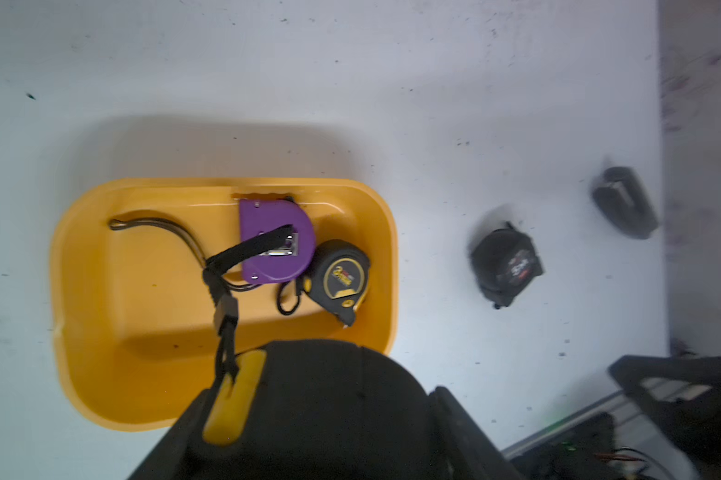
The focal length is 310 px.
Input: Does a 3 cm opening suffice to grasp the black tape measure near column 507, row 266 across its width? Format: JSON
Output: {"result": false}
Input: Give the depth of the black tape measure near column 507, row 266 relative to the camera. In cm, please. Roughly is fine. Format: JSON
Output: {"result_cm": 33}
